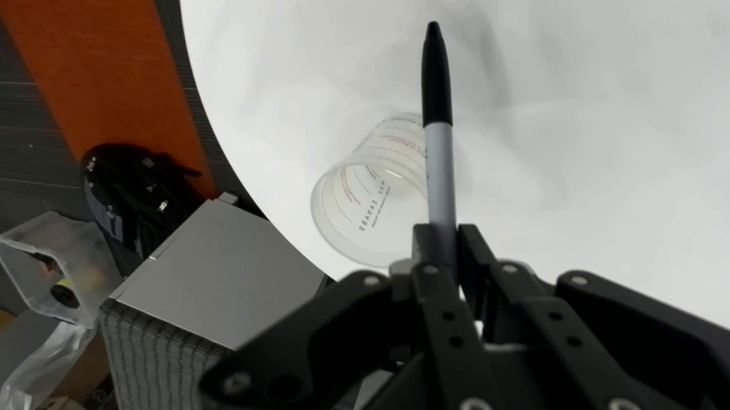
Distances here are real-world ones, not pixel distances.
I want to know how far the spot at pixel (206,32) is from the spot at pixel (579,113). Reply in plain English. From the spot at pixel (206,32) to the spot at pixel (579,113) it is 12.6 inches.
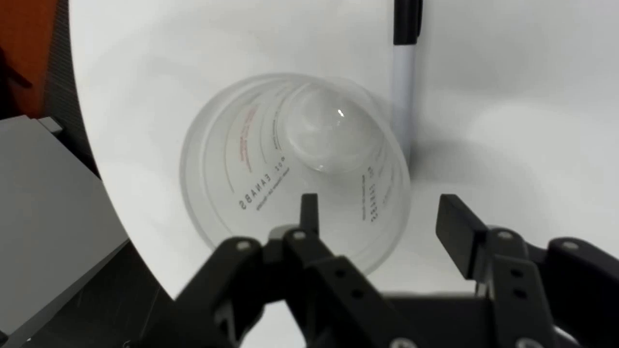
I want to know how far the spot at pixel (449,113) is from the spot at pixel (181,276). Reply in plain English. From the spot at pixel (449,113) to the spot at pixel (181,276) it is 10.7 inches.
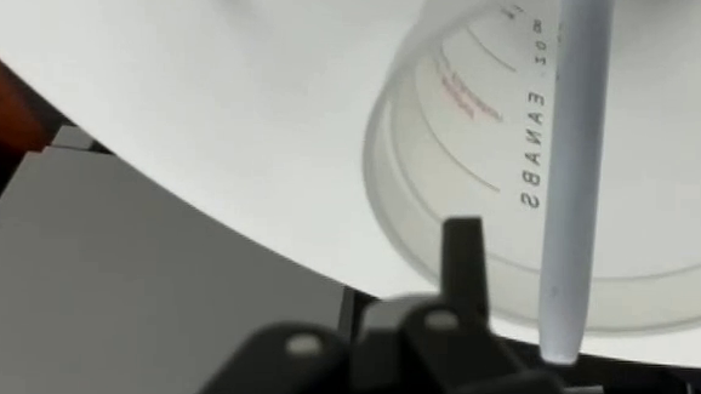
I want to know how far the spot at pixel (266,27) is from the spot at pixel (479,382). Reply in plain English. From the spot at pixel (266,27) to the spot at pixel (479,382) it is 8.2 inches.
